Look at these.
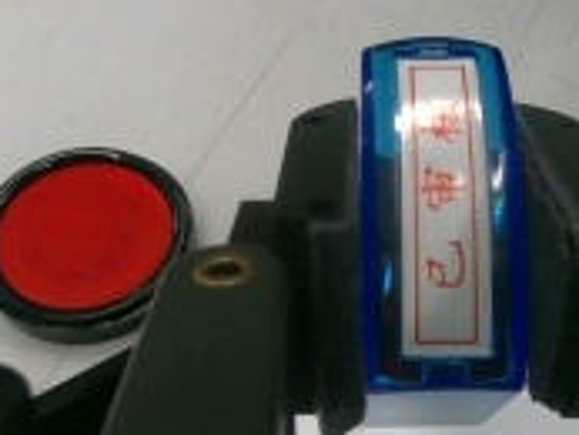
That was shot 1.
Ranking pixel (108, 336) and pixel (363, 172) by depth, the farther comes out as pixel (108, 336).
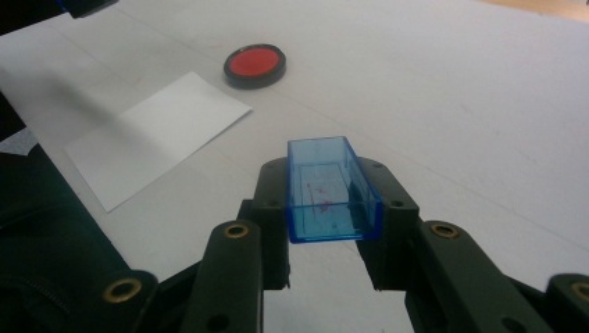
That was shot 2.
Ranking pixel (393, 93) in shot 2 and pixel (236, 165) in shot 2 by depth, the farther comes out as pixel (393, 93) in shot 2.
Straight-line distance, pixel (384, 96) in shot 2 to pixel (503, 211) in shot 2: 5.6 inches.
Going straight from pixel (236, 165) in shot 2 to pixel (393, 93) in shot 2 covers 6.6 inches.
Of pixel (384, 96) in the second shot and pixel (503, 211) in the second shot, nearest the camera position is pixel (503, 211) in the second shot.
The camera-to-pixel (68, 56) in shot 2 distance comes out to 15.9 inches.
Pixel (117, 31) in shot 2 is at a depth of 17.3 inches.
